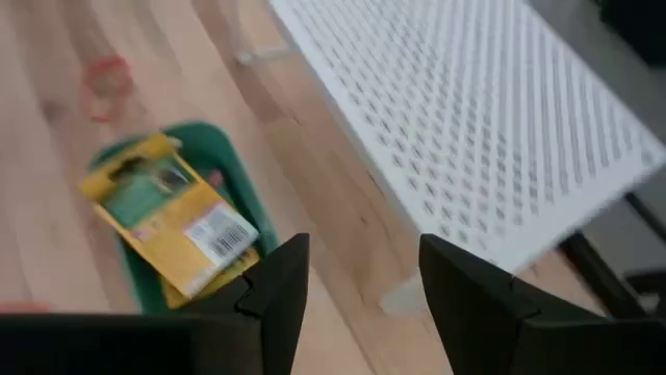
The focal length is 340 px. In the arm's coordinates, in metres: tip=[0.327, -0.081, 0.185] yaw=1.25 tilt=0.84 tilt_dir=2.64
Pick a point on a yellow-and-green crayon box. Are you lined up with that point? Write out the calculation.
Yellow-and-green crayon box: pixel (171, 225)
Where the gripper would land, going straight down: (300, 315)
Error right in the image ≈ -0.104 m
Error up in the image ≈ 0.056 m
Image right, in the arm's axes = (cos(yaw), sin(yaw)) = (cos(1.25), sin(1.25)) = (0.315, 0.949)
Image up, in the arm's axes = (-sin(yaw), cos(yaw)) = (-0.949, 0.315)
Move = error right · image right + error up · image up = -0.104 · (0.315, 0.949) + 0.056 · (-0.949, 0.315) = (-0.086, -0.081) m
Target = tip + move = (0.327, -0.081) + (-0.086, -0.081) = (0.241, -0.162) m
Distance to move = √((-0.086)² + (-0.081)²) = 0.118 m
Lined up (within 0.02 m)? 0.118 ≥ 0.02, so no
